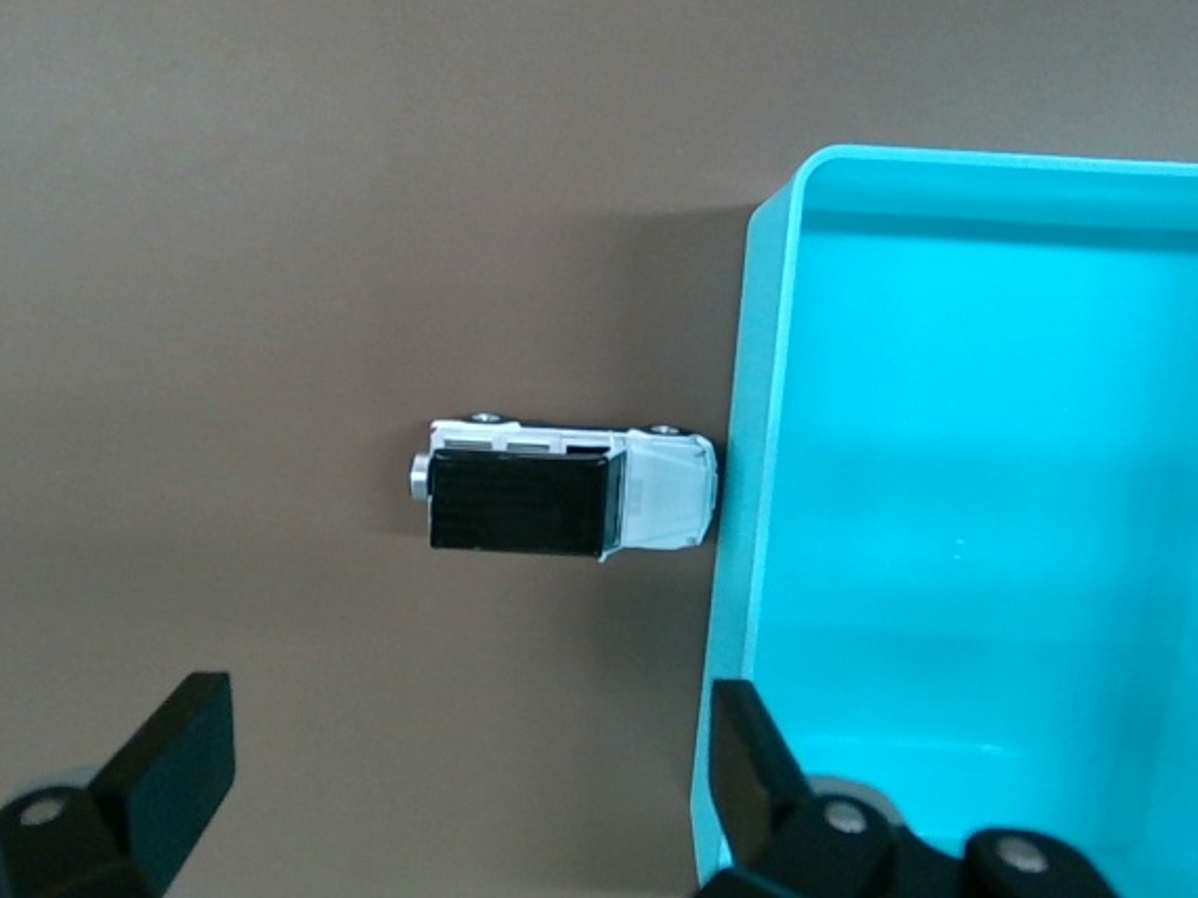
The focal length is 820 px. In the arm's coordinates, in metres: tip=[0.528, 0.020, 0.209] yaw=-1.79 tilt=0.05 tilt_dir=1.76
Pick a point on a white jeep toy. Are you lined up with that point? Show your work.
White jeep toy: at (561, 492)
Spot straight below the gripper: (517, 492)
Gap right in the picture ≈ 0.017 m
Gap up in the picture ≈ 0.001 m
Picture right, in the arm's axes = (cos(yaw), sin(yaw)) = (cos(-1.79), sin(-1.79)) = (-0.217, -0.976)
Picture up, in the arm's axes = (-sin(yaw), cos(yaw)) = (0.976, -0.217)
Move = gap right × picture right + gap up × picture up = 0.017 × (-0.217, -0.976) + 0.001 × (0.976, -0.217) = (-0.003, -0.017) m
Goal = tip + move = (0.528, 0.020) + (-0.003, -0.017) = (0.525, 0.003) m
Length of the move = √((-0.003)² + (-0.017)²) = 0.017 m
Lined up (within 0.02 m)? 0.017 < 0.02, so yes
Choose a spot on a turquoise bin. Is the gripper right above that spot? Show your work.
Turquoise bin: at (1012, 519)
Spot straight below the gripper: (517, 492)
Gap right in the picture ≈ 0.226 m
Gap up in the picture ≈ -0.027 m
Picture right, in the arm's axes = (cos(yaw), sin(yaw)) = (cos(-1.79), sin(-1.79)) = (-0.217, -0.976)
Picture up, in the arm's axes = (-sin(yaw), cos(yaw)) = (0.976, -0.217)
Move = gap right × picture right + gap up × picture up = 0.226 × (-0.217, -0.976) + (-0.027) × (0.976, -0.217) = (-0.075, -0.215) m
Goal = tip + move = (0.528, 0.020) + (-0.075, -0.215) = (0.453, -0.195) m
Length of the move = √((-0.075)² + (-0.215)²) = 0.228 m
Lined up (within 0.02 m)? 0.228 ≥ 0.02, so no
